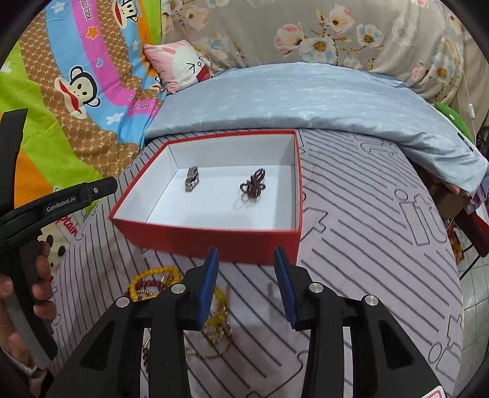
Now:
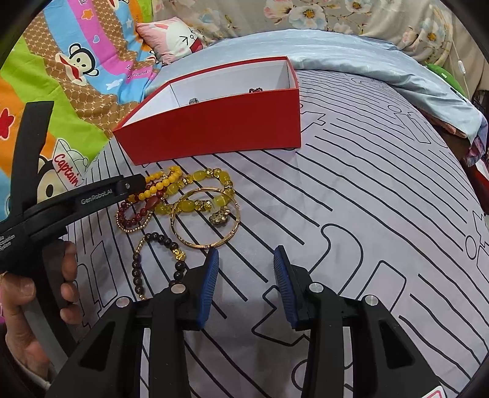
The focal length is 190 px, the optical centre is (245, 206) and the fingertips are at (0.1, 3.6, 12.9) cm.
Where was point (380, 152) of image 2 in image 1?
[374, 271]
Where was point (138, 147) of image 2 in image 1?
[136, 237]
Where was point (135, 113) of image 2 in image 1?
[130, 191]
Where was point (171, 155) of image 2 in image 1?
[169, 251]
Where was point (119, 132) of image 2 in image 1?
[115, 220]
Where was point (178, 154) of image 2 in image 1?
[176, 252]
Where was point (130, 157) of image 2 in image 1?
[127, 237]
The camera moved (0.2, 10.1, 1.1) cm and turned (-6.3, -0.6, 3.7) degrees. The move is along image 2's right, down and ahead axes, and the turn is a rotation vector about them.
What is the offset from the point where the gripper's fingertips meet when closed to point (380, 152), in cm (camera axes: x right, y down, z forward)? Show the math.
Same point in image 1: (374, 271)
Lens distortion: too large to triangulate
Estimated depth ≈ 16.1 cm
Right of the camera ≈ 14.5 cm
Down from the camera ≈ -5.7 cm
Offset = (right, down, depth) - fingertips = (14.5, -5.7, 16.1) - (0.1, 3.6, 12.9) = (14.4, -9.3, 3.2) cm
Between the fingers? no
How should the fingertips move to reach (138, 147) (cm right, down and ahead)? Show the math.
Same point in image 1: (136, 237)
Lens distortion: too large to triangulate
Estimated depth ≈ 20.8 cm
Right of the camera ≈ -13.8 cm
Down from the camera ≈ -7.5 cm
Offset = (right, down, depth) - fingertips = (-13.8, -7.5, 20.8) - (0.1, 3.6, 12.9) = (-13.9, -11.1, 7.9) cm
Between the fingers? no
